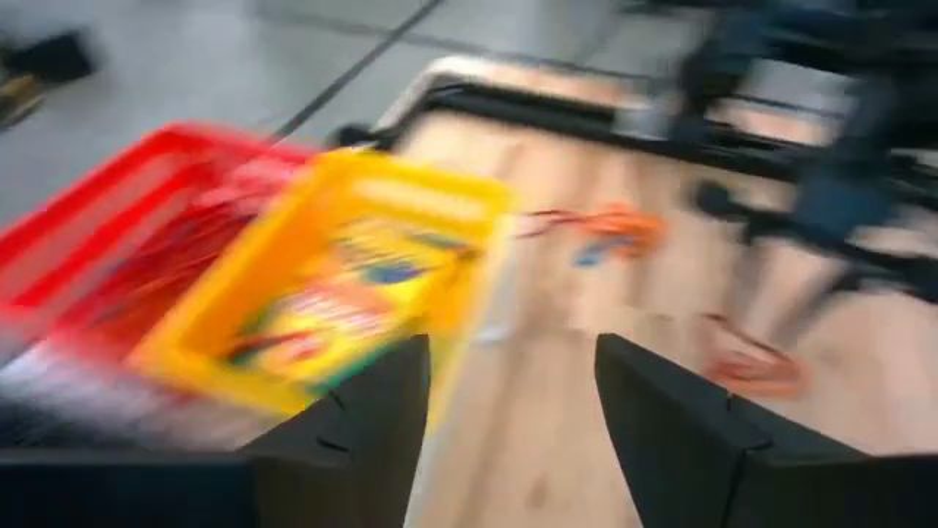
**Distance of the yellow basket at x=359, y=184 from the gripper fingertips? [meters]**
0.198

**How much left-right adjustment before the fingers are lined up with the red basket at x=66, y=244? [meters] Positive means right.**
-0.221

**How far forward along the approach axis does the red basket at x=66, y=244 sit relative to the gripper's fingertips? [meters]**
0.135

